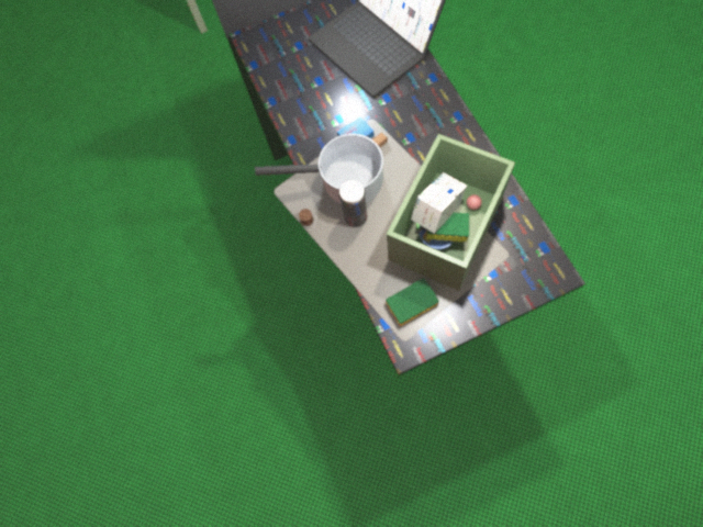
[request] If I drew a straight line from the jar @ x=354, y=203 to point x=388, y=31, how long would it be, in cm? Just the number.
[reply] 67
[request] How much distance separates the camera from point x=388, y=31, in cm? Just the number.
[reply] 178
[request] Which sits further from the lens, the box @ x=438, y=202 or the pot @ x=342, y=166?
[reply] pot
[request] Checking: how far is the jar @ x=354, y=203 from my camera right now, in cm? Just the number.
[reply] 144
[request] When you look at this picture and think about how far things are from the camera, which would you say is nearer, point x=107, y=446 or the sponge @ x=412, y=301?
[reply] sponge @ x=412, y=301
[request] Is point x=320, y=302 more remote from the camera than point x=406, y=210? Return a boolean.
[reply] True
[request] Tell me the distance from the viewpoint to point x=372, y=148. (in cm) Just the number.
[reply] 158
